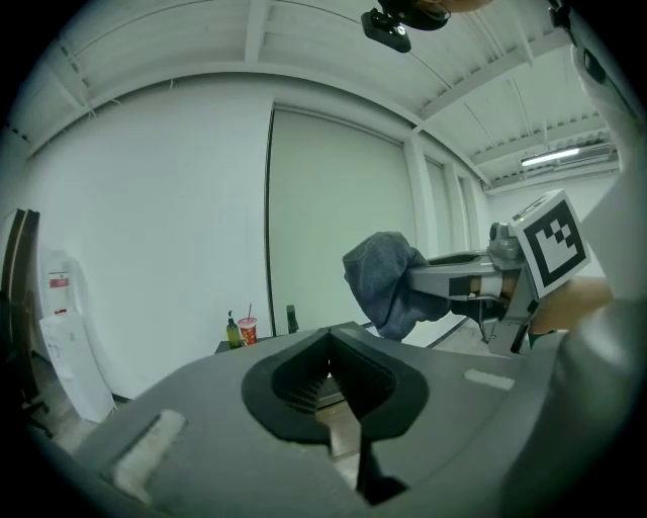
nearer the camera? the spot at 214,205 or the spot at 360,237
The spot at 214,205
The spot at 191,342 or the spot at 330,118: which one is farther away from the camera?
The spot at 330,118
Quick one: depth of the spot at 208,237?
73.1 centimetres
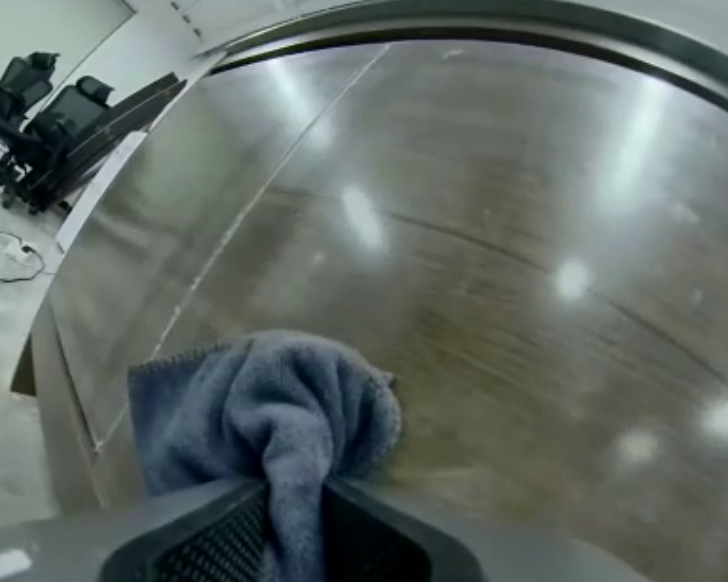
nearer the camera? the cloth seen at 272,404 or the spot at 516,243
The cloth seen at 272,404
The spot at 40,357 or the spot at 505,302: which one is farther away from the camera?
The spot at 40,357
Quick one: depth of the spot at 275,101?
25.0 centimetres
